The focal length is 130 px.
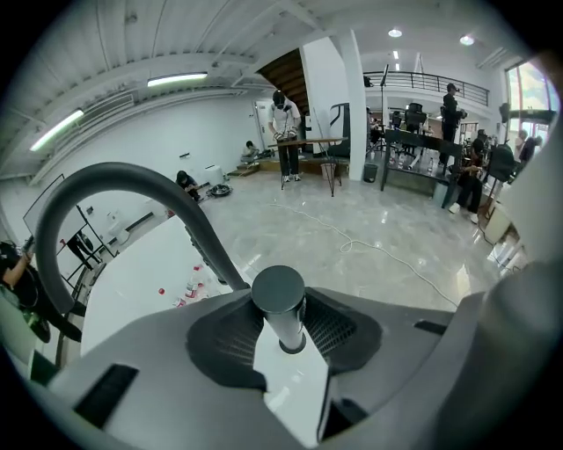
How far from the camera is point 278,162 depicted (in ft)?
10.60

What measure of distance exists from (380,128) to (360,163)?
2935mm

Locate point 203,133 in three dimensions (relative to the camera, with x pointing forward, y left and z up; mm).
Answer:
(3116, 2295, 2680)

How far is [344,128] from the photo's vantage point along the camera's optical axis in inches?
84.26

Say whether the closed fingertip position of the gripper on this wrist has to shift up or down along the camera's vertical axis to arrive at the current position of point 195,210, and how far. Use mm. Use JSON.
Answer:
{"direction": "up", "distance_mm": 69}

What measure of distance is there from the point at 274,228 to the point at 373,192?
1539 millimetres

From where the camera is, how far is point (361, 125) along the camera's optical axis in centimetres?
166.9

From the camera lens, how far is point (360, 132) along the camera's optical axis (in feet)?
5.72

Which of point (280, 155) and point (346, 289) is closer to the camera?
point (346, 289)

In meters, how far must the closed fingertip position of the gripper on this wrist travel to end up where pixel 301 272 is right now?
0.89

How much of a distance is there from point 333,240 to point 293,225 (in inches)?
18.14

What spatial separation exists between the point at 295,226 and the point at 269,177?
2118mm

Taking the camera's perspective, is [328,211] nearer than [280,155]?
Yes

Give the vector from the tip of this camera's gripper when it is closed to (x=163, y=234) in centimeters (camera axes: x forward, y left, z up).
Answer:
(51.7, 70.4, -0.5)

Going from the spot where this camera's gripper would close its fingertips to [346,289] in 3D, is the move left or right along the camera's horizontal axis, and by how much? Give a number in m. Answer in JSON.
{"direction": "right", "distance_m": 0.406}

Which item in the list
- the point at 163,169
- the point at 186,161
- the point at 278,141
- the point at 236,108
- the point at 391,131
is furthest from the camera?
the point at 236,108

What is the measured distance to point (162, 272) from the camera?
1.919 ft

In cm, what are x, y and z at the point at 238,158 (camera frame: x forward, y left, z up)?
(424.6, 150.5, 229.8)

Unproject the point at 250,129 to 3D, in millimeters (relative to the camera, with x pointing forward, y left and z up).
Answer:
(4139, 1145, 3424)

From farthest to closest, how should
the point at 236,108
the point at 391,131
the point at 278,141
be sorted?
the point at 236,108 → the point at 278,141 → the point at 391,131

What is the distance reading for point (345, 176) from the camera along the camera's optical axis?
240.3 cm

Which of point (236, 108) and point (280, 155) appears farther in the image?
point (236, 108)

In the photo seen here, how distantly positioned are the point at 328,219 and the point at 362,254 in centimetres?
55.4

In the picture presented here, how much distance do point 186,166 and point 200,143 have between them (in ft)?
2.56

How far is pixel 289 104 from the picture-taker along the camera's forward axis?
177.8 cm

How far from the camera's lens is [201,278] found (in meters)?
0.77

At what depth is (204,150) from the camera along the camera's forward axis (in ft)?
10.95
